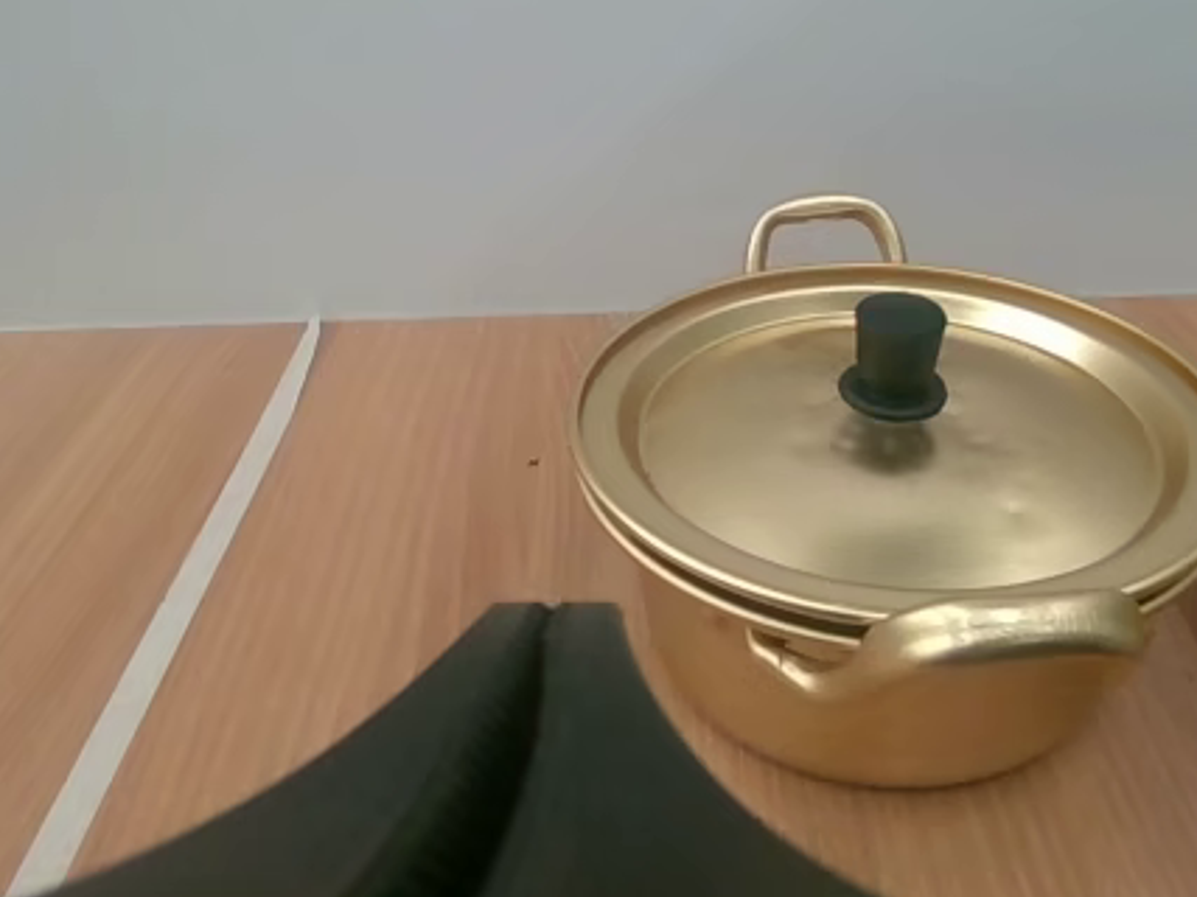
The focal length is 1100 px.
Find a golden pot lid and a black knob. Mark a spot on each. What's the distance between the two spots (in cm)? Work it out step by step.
Golden pot lid: pixel (772, 435), depth ≈ 28.1 cm
Black knob: pixel (890, 385), depth ≈ 27.7 cm
Gap in the image plane ≈ 3.2 cm
Depth gap = 28.1 - 27.7 = 0.4 cm
Total distance = √(gap in the image plane² + depth gap²) = √(3.2² + 0.4²) = 3.2 cm
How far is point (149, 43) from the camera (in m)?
0.44
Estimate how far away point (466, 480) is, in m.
0.39
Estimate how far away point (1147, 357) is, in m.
0.31
